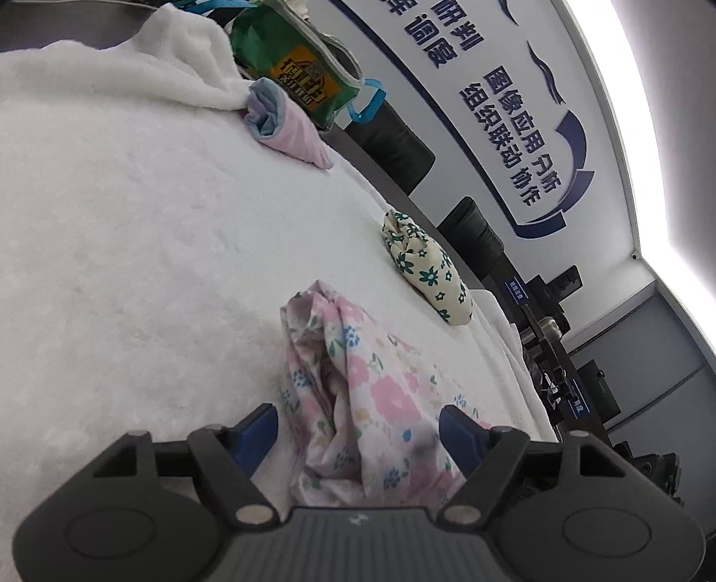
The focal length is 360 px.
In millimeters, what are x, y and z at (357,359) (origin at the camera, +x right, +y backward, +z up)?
(0, -135, -27)

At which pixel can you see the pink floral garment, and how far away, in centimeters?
(360, 402), 12.5 centimeters

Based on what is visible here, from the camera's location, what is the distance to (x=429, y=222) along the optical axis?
1.171 metres

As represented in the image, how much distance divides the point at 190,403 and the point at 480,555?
12.1 centimetres

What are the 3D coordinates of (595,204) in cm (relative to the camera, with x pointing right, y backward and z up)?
(251.4, -306.0, 99.3)

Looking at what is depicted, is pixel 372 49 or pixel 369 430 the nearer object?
pixel 369 430

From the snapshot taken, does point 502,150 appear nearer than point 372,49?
No

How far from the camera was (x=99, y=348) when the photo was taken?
0.105 metres

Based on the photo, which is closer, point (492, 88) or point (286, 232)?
point (286, 232)

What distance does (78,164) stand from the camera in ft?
0.448

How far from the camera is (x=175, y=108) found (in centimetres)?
25.4

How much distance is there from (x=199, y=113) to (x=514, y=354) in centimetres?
81.2

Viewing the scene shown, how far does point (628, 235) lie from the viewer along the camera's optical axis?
3358 mm

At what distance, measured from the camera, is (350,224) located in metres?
0.438

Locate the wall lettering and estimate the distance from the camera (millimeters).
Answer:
(503, 126), 2511 millimeters

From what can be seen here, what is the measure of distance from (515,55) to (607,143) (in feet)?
4.450

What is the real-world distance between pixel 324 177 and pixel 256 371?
1.194ft

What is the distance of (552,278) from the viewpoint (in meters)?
3.707

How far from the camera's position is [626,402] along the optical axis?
3.095 metres
